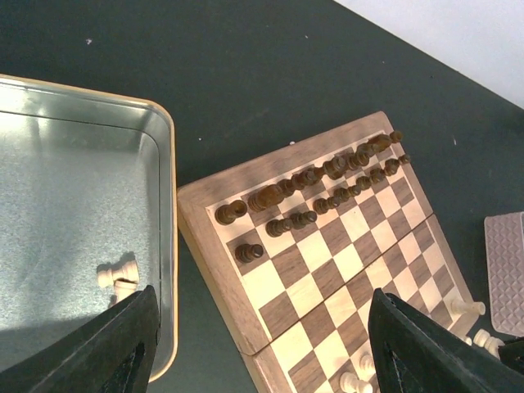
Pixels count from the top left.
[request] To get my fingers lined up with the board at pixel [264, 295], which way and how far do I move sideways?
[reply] left 1 mm
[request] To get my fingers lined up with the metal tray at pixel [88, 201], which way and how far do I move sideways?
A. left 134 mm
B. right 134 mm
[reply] A.
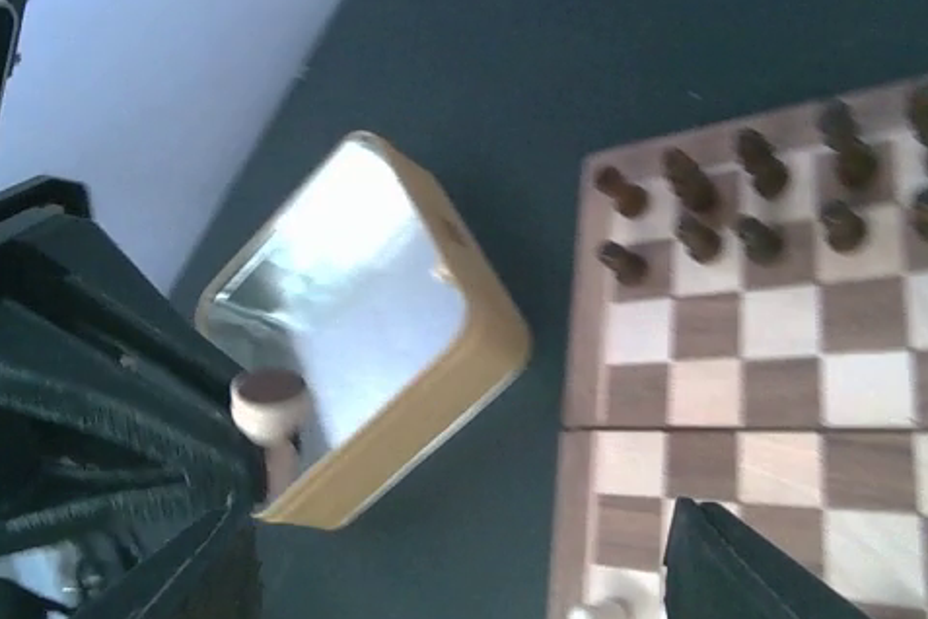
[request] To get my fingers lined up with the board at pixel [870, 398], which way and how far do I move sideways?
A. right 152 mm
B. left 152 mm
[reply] A.
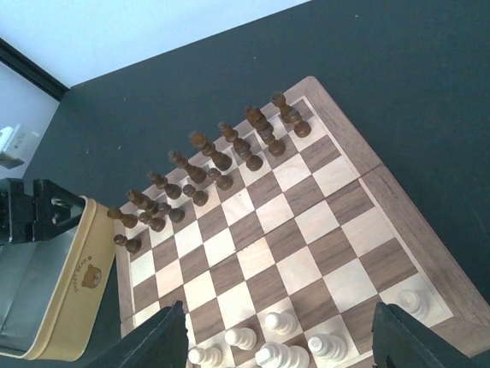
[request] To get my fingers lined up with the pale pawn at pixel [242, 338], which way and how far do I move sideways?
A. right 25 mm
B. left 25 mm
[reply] B.
